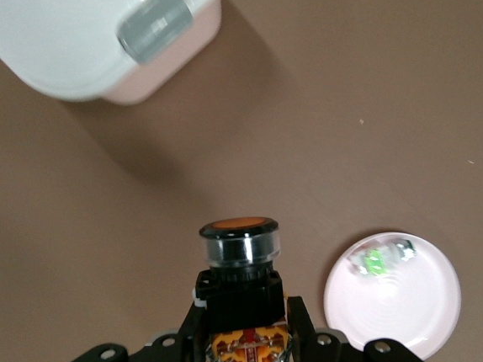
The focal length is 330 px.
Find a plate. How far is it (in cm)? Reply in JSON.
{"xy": [406, 304], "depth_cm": 45.5}
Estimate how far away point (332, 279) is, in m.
0.441
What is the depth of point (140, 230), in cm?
43.7
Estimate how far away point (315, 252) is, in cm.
45.0
